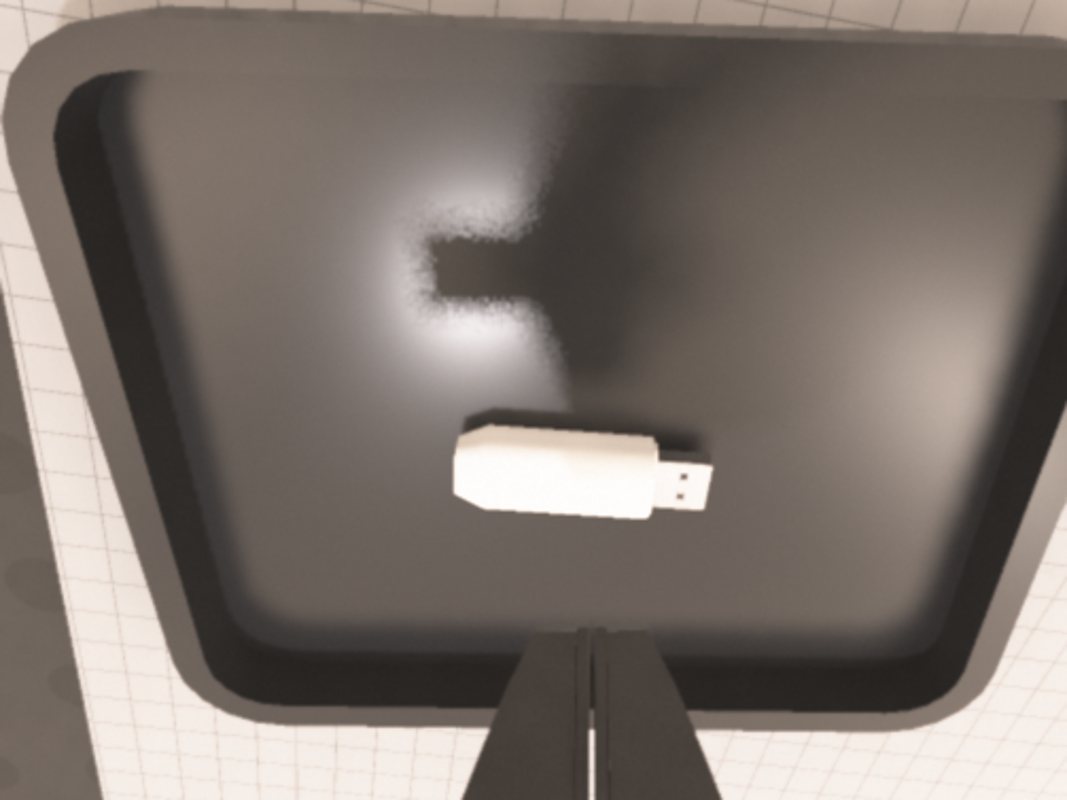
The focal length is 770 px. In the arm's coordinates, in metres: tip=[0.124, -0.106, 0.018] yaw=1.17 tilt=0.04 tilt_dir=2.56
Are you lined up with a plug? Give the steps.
Plug: pixel (578, 472)
Spot straight below the gripper: (590, 512)
Gap right in the picture: about -0.003 m
Gap up in the picture: about 0.012 m
Picture right, in the arm's axes = (cos(yaw), sin(yaw)) = (cos(1.17), sin(1.17)) = (0.390, 0.921)
Picture up, in the arm's axes = (-sin(yaw), cos(yaw)) = (-0.921, 0.390)
Move = gap right * picture right + gap up * picture up = -0.003 * (0.390, 0.921) + 0.012 * (-0.921, 0.390) = (-0.012, 0.002) m
Goal = tip + move = (0.124, -0.106) + (-0.012, 0.002) = (0.112, -0.104) m
Length of the move = sqrt((-0.012)^2 + 0.002^2) = 0.012 m
Lined up (within 0.02 m)? 0.012 < 0.02, so yes
